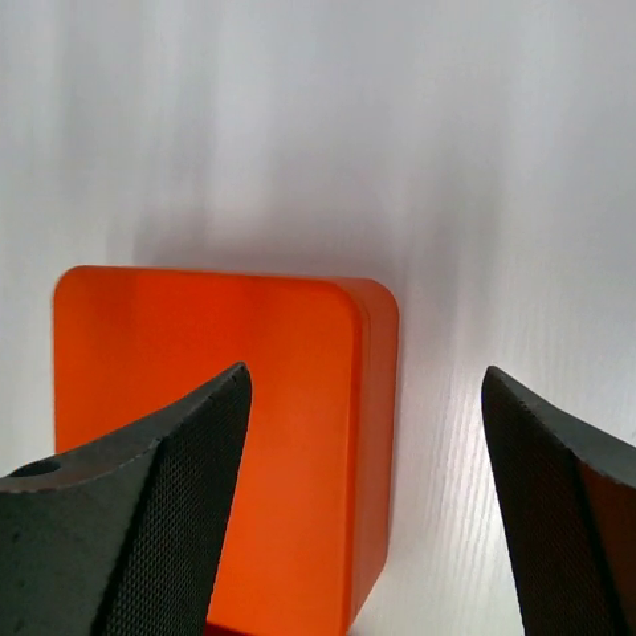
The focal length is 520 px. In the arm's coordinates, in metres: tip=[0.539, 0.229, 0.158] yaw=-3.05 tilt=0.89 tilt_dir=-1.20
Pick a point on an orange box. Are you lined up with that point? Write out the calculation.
Orange box: at (141, 334)
Where the gripper would land if lowered vertically: (450, 343)
Offset right in the image ~ -0.144 m
Offset up in the image ~ 0.005 m
Image right, in the arm's axes = (cos(yaw), sin(yaw)) = (cos(-3.05), sin(-3.05)) = (-0.996, -0.091)
Image up, in the arm's axes = (-sin(yaw), cos(yaw)) = (0.091, -0.996)
Move = offset right * image right + offset up * image up = -0.144 * (-0.996, -0.091) + 0.005 * (0.091, -0.996) = (0.144, 0.008) m
Goal = tip + move = (0.539, 0.229) + (0.144, 0.008) = (0.683, 0.237) m
Distance to move = sqrt(0.144**2 + 0.008**2) = 0.144 m
Lined up (within 0.02 m)? 0.144 >= 0.02, so no
